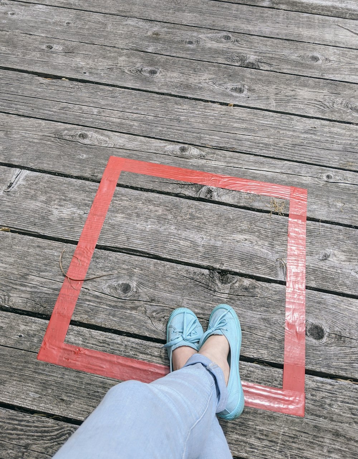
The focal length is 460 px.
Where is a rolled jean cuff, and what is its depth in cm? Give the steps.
Position in the image: (216, 377)
Opposite edges: (198, 354), (227, 402)
Size in pixels = √((227 - 198)² + (402 - 354)²) = 56 px
True size ≈ 11.4 cm
Depth = focal length · true size / size in pixels = 460 · 11.4 / 56 = 93.6 cm
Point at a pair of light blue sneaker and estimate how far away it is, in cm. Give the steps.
Position in the image: (196, 338)
Opposite edges: (186, 308), (243, 408)
Size in pixels = √((243 - 186)² + (408 - 308)²) = 115 px
True size ≈ 26.5 cm
Depth = focal length · true size / size in pixels = 460 · 26.5 / 115 = 106.0 cm
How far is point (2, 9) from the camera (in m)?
1.557
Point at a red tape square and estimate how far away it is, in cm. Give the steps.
Position in the image: (156, 371)
Opposite edges: (64, 279), (303, 303)
Size in pixels = √((303 - 64)² + (303 - 279)²) = 240 px
True size ≈ 57.6 cm
Depth = focal length · true size / size in pixels = 460 · 57.6 / 240 = 110.4 cm
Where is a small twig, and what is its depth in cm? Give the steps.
Position in the image: (79, 280)
Opposite edges: (59, 267), (116, 273)
Size in pixels = √((116 - 59)² + (273 - 267)²) = 57 px
True size ≈ 14.0 cm
Depth = focal length · true size / size in pixels = 460 · 14.0 / 57 = 113.0 cm
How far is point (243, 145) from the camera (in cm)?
129.4
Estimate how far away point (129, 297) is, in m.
1.108
